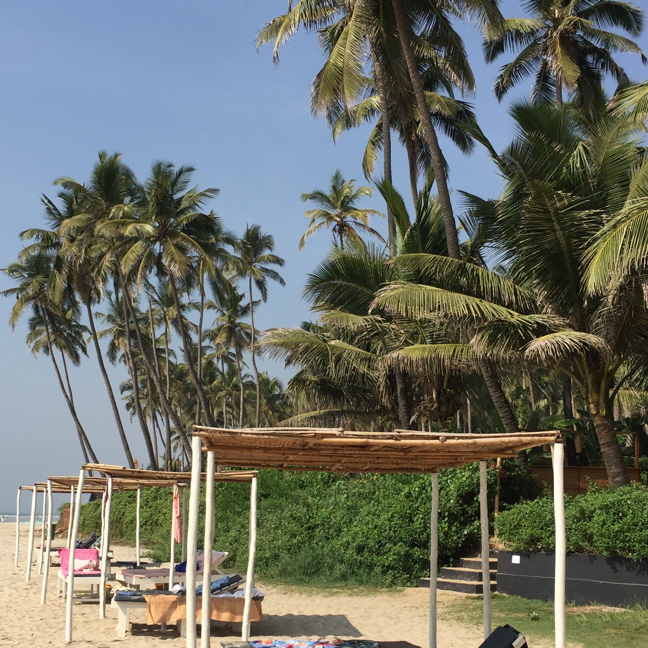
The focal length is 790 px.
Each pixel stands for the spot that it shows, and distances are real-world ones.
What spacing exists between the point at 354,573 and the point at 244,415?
4294 centimetres

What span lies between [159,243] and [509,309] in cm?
2009

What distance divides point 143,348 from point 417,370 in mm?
20839

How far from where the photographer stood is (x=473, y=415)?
1689 inches

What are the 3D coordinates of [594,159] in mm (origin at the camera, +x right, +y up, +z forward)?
(4913, 2974, 14679)

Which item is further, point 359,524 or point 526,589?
point 359,524

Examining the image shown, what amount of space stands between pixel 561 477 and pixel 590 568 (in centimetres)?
848

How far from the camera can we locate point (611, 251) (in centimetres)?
1119

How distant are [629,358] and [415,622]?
7631mm

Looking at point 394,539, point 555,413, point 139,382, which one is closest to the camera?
point 394,539

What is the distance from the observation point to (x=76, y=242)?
3460cm

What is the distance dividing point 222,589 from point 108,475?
2.65 m

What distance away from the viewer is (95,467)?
34.1 feet

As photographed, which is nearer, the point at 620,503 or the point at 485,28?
the point at 620,503

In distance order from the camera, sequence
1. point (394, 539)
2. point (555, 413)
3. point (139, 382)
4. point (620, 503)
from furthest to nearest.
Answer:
point (139, 382) → point (555, 413) → point (394, 539) → point (620, 503)

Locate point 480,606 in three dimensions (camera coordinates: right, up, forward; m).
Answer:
(2.63, -4.76, 13.24)

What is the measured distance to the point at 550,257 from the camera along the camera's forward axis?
46.3 feet

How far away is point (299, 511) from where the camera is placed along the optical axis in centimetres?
1922

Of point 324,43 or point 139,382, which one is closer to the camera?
point 324,43

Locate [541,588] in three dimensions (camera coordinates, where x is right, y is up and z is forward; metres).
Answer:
(3.80, -4.63, 13.79)

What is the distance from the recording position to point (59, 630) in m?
11.4

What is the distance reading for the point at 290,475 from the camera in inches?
822

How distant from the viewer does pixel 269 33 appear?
22553mm
